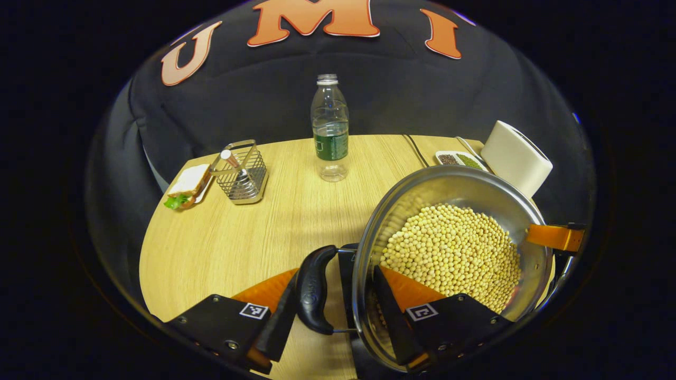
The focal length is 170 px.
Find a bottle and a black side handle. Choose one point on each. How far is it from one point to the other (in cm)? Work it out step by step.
Bottle: at (329, 115), depth ≈ 19.3 cm
Black side handle: at (315, 300), depth ≈ 9.0 cm
Difference in the image plane ≈ 19.2 cm
Depth difference = 19.3 − 9.0 = 10.3 cm
Straight-line distance = √(difference in the image plane² + depth difference²) = √(19.2² + 10.3²) = 21.8 cm
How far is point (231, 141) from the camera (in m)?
0.426
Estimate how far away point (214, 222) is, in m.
0.223
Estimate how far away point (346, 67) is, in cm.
27.7
